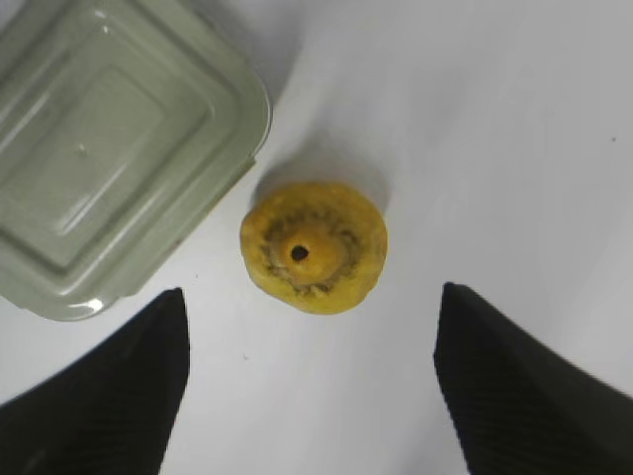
Could you tell me how far to the left or right the lunch box seen at 110,149 is from the fingers? Reply in plain English. Answer: Looks like 8.1 centimetres left.
does the pear seen at 314,247 fall within 20 centimetres of gripper tips Answer: Yes.
